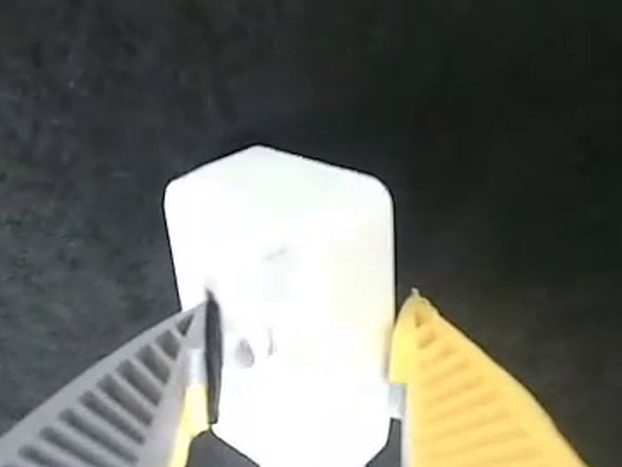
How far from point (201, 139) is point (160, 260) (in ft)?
0.063

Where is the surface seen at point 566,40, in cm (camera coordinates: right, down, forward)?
(3.1, -2.4, 9.7)

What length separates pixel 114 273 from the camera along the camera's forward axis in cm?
10.8

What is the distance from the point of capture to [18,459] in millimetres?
88

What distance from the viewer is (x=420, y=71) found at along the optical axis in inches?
3.84

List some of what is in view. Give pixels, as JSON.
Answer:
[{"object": "white two-prong plug", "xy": [284, 296]}]

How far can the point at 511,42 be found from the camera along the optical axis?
0.318 feet

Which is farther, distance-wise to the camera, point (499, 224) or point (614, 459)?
point (614, 459)

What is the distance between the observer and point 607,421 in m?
0.132

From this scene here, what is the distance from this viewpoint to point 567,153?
0.106 meters

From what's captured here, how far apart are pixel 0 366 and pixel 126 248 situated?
2.9 cm

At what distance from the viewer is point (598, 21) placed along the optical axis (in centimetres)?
9.7

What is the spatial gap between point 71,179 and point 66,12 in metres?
0.022

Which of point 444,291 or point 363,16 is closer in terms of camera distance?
point 363,16

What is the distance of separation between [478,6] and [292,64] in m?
0.023

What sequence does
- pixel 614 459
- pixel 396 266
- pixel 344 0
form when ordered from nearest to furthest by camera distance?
pixel 344 0 → pixel 396 266 → pixel 614 459

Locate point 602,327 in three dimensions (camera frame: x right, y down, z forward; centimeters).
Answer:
(4.3, 1.4, 12.2)

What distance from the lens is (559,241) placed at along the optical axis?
113mm
